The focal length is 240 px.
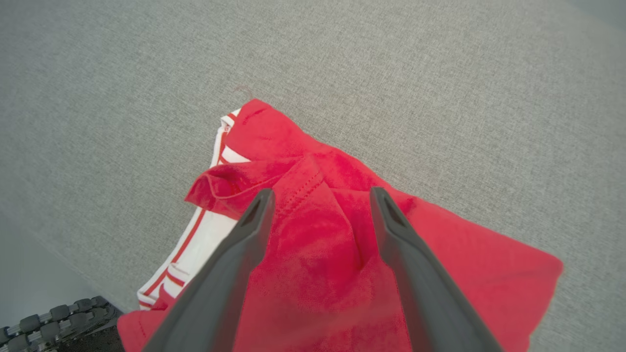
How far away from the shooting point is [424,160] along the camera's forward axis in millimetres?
176

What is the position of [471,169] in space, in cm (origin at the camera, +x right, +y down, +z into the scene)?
(11.6, -0.4, 17.4)

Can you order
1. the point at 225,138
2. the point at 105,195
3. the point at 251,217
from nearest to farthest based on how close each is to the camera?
the point at 251,217
the point at 225,138
the point at 105,195

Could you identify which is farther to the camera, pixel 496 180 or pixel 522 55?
pixel 522 55

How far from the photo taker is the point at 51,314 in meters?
0.330

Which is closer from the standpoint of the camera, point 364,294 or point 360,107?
point 364,294

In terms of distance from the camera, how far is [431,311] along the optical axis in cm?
5.9

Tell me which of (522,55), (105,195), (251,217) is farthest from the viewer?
(522,55)

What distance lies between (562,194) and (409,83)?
0.140 meters

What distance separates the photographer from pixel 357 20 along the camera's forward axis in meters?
0.208

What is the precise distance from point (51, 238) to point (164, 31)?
0.198 meters

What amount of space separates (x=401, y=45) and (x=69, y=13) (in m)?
0.312

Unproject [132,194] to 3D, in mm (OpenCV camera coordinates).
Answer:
(-134, 15, 178)

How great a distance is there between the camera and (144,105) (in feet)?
0.620

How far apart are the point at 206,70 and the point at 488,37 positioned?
24.6 centimetres

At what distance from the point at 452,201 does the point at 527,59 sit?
0.506ft

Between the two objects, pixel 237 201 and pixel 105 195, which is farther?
pixel 105 195

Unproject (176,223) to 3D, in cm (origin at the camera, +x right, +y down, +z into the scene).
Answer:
(-9.8, 3.5, 17.2)

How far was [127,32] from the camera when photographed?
0.206m

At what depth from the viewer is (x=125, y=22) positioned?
209mm

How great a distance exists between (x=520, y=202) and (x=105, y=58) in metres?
0.351

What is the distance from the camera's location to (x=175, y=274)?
0.507ft

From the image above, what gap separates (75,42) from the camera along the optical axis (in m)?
0.206
